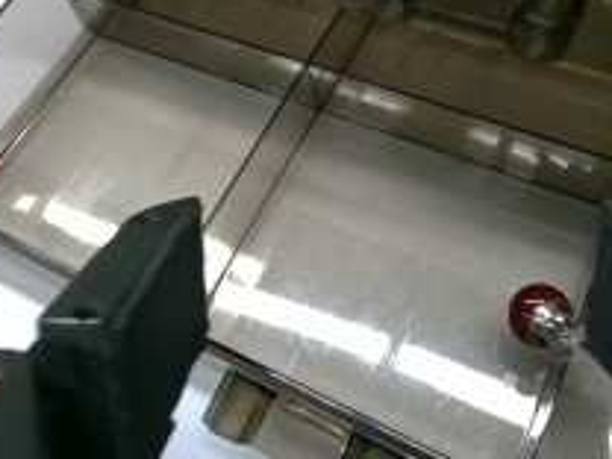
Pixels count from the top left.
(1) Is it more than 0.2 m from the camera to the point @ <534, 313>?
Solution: No
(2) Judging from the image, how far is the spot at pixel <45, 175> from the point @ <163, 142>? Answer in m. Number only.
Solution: 0.031
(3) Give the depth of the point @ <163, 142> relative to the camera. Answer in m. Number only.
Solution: 0.166
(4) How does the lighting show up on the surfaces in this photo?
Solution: Bright white reflections streak across the shiny surfaces.
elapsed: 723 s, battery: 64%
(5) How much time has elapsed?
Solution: The elapsed time is 723 s.
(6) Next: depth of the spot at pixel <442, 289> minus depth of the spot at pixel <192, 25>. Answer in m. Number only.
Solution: -0.023
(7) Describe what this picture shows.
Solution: A gripper with dark fingers is over a clear, scratched plastic container with dividers, and a small round red object with a shiny part is near the right finger.
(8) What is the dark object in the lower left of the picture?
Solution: A gripper finger
